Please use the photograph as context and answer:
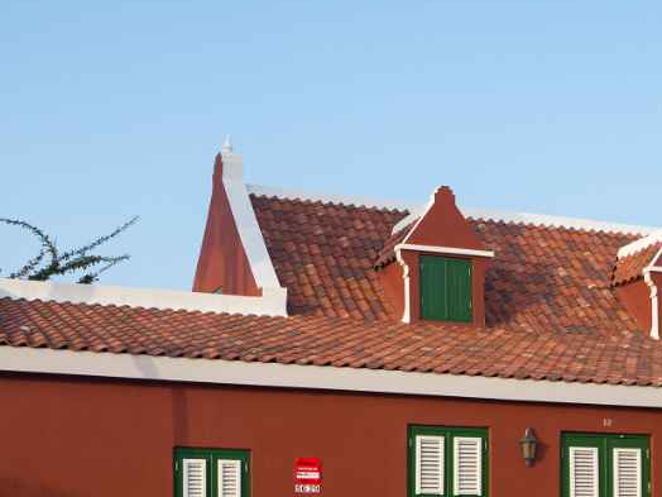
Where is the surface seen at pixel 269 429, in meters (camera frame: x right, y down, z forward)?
(-0.66, 1.96, 16.13)

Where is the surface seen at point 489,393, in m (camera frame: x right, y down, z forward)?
(1.80, 1.66, 16.84)

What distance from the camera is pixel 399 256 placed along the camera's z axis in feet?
63.3

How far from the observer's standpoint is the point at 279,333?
17.3 m

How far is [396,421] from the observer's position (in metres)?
16.6

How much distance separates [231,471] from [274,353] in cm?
134

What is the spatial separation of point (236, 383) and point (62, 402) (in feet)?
6.01

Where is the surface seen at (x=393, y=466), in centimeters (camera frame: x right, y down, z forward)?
(70, 243, 1660)

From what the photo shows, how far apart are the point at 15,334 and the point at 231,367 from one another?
2250mm

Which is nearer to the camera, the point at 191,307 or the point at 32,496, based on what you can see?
the point at 32,496

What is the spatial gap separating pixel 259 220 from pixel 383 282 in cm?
195

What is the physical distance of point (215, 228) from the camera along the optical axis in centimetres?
2171

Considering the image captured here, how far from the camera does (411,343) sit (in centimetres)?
1777

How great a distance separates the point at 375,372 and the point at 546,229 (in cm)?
718

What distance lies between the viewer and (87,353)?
1532 cm

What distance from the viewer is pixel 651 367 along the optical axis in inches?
720

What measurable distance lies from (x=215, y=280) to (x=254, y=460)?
19.6 feet

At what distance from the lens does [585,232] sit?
23099 mm

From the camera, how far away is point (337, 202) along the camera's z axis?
21.7 m
